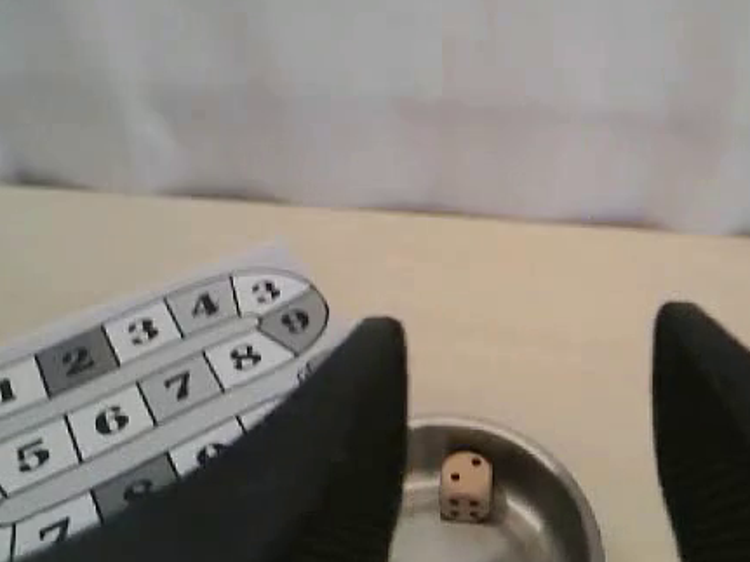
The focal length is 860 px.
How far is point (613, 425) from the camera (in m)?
0.563
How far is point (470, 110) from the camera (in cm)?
68.1
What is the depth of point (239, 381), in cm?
59.4
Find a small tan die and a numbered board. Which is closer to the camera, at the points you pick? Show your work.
Small tan die: at (465, 472), depth ≈ 49.8 cm
Numbered board: at (112, 402), depth ≈ 57.9 cm
Comparison: 49.8 < 57.9
Closer to the camera: small tan die
